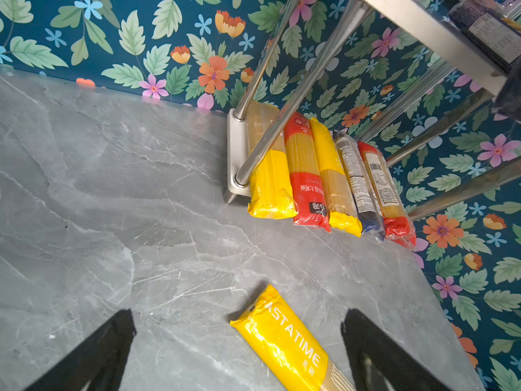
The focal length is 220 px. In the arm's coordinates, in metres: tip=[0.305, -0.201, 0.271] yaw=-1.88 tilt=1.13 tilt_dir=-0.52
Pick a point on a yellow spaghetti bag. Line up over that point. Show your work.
Yellow spaghetti bag: at (269, 326)
Going straight down, the gripper lands at: (161, 348)
Error right in the image ≈ 0.148 m
Error up in the image ≈ 0.027 m
Image right, in the arm's axes = (cos(yaw), sin(yaw)) = (cos(-1.88), sin(-1.88)) = (-0.304, -0.953)
Image up, in the arm's axes = (-sin(yaw), cos(yaw)) = (0.953, -0.304)
Move = error right × image right + error up × image up = 0.148 × (-0.304, -0.953) + 0.027 × (0.953, -0.304) = (-0.019, -0.149) m
Goal = tip + move = (0.305, -0.201) + (-0.019, -0.149) = (0.286, -0.350) m
Distance to move = √((-0.019)² + (-0.149)²) = 0.150 m
Lined up before moving (within 0.02 m)? 0.150 ≥ 0.02, so no
